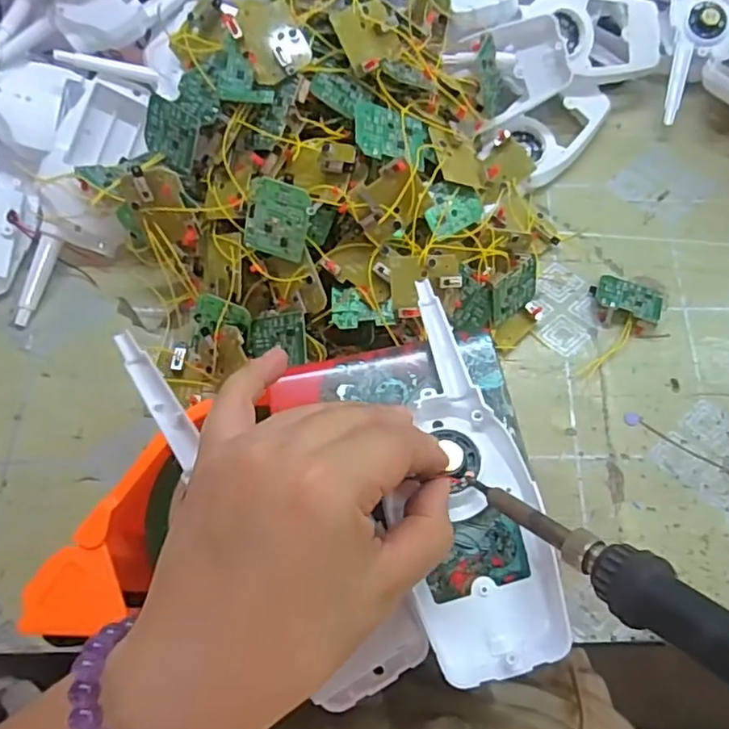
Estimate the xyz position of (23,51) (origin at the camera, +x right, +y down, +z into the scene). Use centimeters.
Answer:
(-22.4, -20.8, 44.1)

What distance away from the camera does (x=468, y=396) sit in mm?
266

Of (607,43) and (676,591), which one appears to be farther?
(607,43)

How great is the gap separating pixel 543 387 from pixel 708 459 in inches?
4.16

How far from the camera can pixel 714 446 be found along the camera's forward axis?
1.139 ft

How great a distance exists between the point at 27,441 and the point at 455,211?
0.287m

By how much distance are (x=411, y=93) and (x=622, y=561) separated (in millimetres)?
293

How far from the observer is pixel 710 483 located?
339mm

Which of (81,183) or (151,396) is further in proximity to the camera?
(81,183)

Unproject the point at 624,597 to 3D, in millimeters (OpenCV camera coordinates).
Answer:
(78, 70, 176)

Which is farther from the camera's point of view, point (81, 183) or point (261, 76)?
point (81, 183)

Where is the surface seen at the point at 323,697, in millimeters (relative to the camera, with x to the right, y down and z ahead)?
(-15, 127, 236)

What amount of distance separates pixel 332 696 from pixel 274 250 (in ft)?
0.752

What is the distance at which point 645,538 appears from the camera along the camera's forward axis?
1.083 ft

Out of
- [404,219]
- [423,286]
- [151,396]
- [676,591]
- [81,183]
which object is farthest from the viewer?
[81,183]

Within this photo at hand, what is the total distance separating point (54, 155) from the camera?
40.2 cm

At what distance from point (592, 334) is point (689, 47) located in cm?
24.1

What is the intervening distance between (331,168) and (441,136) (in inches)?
2.98

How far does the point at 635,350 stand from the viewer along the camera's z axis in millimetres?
374

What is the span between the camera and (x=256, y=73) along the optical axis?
1.153ft

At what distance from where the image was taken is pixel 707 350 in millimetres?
373

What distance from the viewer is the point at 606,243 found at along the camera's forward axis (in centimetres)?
40.8

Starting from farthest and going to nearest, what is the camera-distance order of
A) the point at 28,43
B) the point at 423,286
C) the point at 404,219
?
the point at 28,43
the point at 404,219
the point at 423,286
